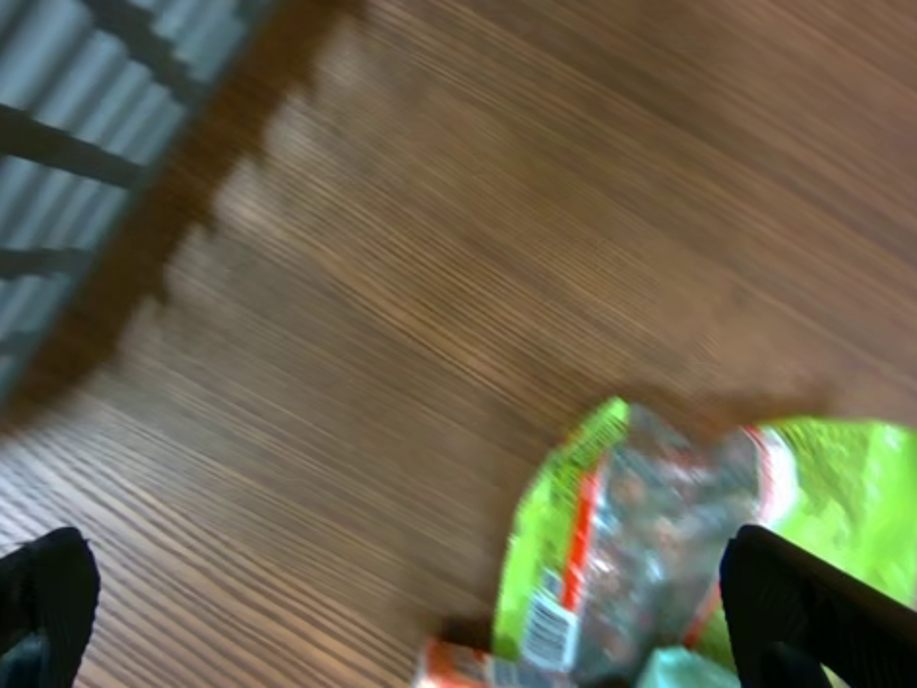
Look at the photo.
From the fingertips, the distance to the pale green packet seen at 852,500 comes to 10 inches.
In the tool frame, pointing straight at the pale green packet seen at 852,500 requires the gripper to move down.
